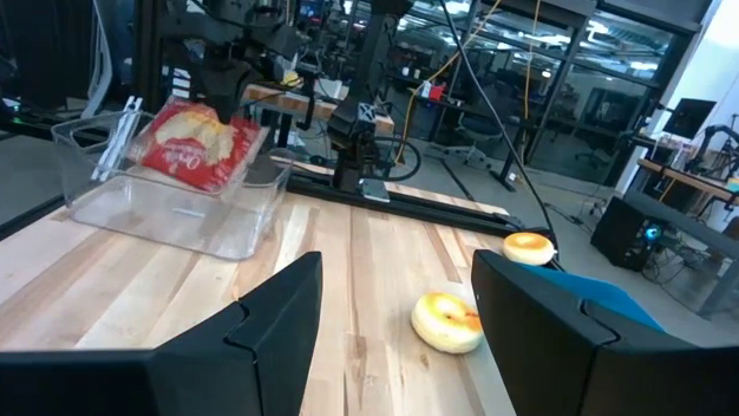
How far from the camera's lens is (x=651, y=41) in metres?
4.43

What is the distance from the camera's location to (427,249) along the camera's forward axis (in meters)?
0.63

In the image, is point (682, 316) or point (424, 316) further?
point (682, 316)

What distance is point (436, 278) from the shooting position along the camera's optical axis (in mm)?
553

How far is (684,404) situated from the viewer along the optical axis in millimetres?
45

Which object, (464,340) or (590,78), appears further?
(590,78)

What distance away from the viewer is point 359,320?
1.394ft

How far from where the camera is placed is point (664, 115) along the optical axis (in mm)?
3626

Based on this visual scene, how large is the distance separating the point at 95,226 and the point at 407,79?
4.04 meters

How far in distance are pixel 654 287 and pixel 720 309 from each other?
15.64 inches

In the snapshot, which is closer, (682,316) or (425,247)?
(425,247)

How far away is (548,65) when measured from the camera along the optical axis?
4355mm

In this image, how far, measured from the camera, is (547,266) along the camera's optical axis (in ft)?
2.17

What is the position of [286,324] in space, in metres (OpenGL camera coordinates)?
(-0.015, -0.022, -0.071)

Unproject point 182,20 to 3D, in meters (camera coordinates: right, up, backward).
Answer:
(-0.187, 0.187, -0.381)

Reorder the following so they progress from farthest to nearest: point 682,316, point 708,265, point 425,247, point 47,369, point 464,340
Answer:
1. point 708,265
2. point 682,316
3. point 425,247
4. point 464,340
5. point 47,369

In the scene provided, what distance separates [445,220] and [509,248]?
133 millimetres

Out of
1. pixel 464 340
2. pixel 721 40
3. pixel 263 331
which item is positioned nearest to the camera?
pixel 263 331

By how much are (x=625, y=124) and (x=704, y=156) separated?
6.006 feet

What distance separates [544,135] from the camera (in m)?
4.66

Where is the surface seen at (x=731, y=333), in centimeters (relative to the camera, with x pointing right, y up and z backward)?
(232.9, -80.9, -245.0)

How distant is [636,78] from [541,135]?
4.247ft

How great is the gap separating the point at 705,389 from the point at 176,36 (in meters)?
0.45
